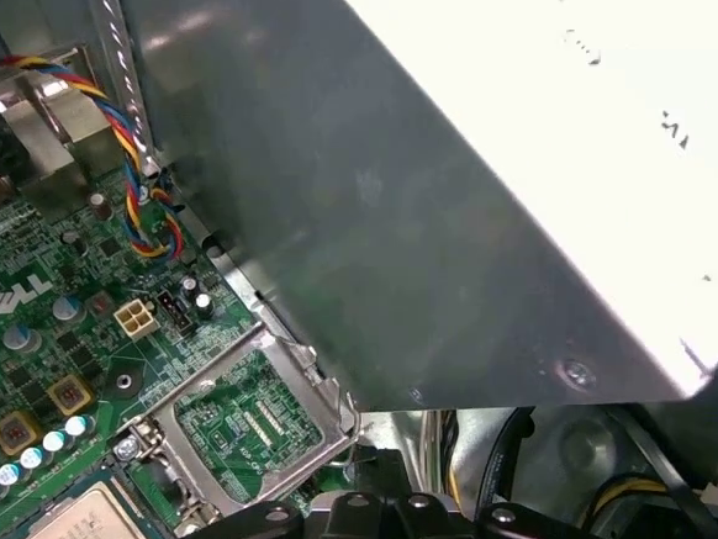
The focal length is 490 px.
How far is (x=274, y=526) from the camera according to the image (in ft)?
0.310

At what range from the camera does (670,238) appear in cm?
6.2

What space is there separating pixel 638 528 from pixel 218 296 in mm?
193

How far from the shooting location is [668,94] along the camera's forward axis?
70 millimetres

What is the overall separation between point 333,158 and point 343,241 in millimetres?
22

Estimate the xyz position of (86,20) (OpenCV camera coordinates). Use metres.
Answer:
(-0.082, -0.076, 0.145)

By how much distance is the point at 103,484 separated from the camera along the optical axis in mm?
152

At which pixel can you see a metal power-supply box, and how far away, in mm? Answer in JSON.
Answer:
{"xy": [447, 193], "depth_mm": 67}

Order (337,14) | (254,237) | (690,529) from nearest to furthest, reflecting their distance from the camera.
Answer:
(337,14) → (254,237) → (690,529)

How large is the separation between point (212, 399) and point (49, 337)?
6.0 cm

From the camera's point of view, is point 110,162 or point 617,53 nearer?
point 617,53

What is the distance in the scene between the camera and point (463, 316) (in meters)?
0.084

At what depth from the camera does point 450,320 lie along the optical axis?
8.8 cm

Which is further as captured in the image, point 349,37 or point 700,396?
point 700,396

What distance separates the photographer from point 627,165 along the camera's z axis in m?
0.064

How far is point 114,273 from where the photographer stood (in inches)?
6.98

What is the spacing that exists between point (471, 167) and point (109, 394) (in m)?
0.155

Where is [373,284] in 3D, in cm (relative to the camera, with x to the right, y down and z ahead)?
(0.3, 0.3, 10.5)
